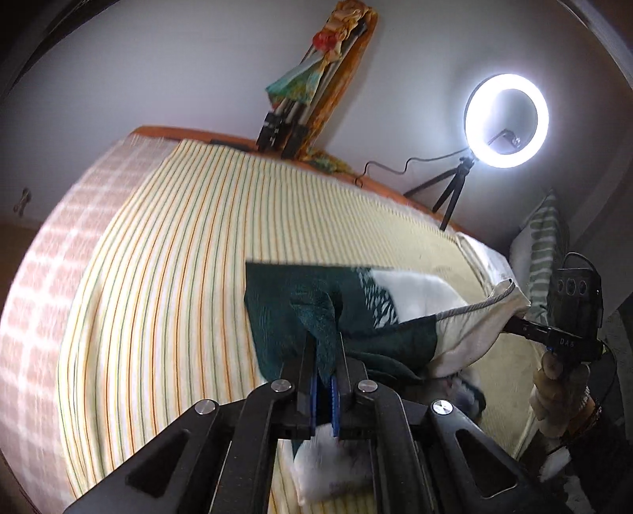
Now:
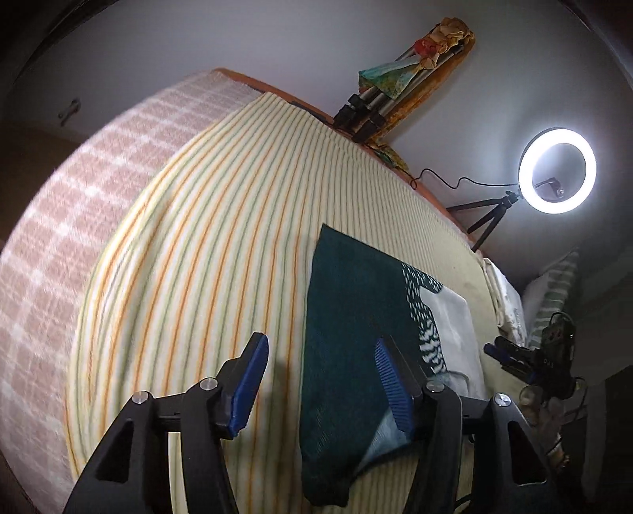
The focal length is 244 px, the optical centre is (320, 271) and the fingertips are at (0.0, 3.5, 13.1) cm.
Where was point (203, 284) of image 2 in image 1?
[141, 362]
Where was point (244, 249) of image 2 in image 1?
[171, 317]
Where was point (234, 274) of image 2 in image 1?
[165, 346]
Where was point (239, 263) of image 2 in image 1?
[168, 332]
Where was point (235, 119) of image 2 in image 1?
[152, 181]
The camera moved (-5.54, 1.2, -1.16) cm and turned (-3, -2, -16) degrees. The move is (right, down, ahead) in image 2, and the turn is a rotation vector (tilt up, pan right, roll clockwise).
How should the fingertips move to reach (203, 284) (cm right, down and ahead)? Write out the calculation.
Match in image 1: (141, 362)
Lens distortion: too large to triangulate
Depth ≈ 14.4 cm
Right of the camera ≈ -7.5 cm
Down from the camera ≈ 0.8 cm
Offset = (right, down, depth) − fingertips = (-7.5, 0.8, 14.4) − (0.0, 3.5, 13.1) = (-7.5, -2.7, 1.3) cm
Between the fingers? no
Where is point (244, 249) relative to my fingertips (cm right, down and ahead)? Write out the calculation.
Match in image 1: (171, 317)
Lens distortion: too large to triangulate
Depth ≈ 17.4 cm
Right of the camera ≈ -5.6 cm
Down from the camera ≈ -1.6 cm
Offset = (right, down, depth) − fingertips = (-5.6, -1.6, 17.4) − (0.0, 3.5, 13.1) = (-5.6, -5.1, 4.3) cm
Between the fingers? no
